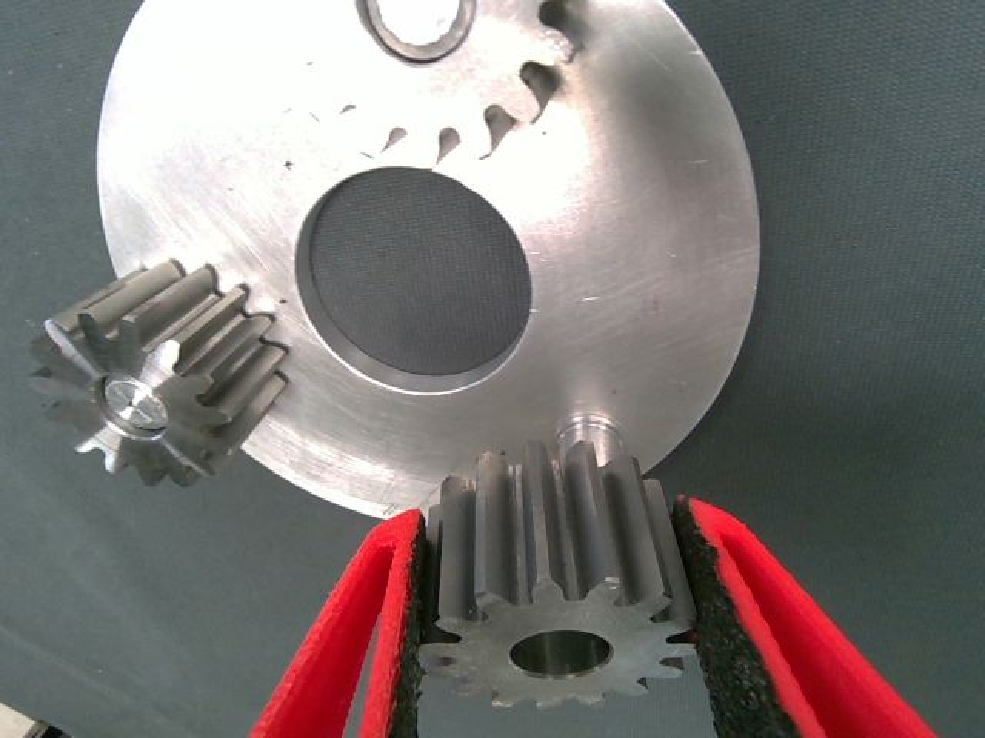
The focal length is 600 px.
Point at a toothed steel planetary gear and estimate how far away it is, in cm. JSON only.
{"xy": [159, 369], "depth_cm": 10.5}
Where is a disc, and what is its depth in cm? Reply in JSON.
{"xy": [582, 116], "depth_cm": 9.9}
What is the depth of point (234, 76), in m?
0.10
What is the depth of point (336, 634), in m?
0.07
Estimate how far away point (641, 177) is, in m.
0.10
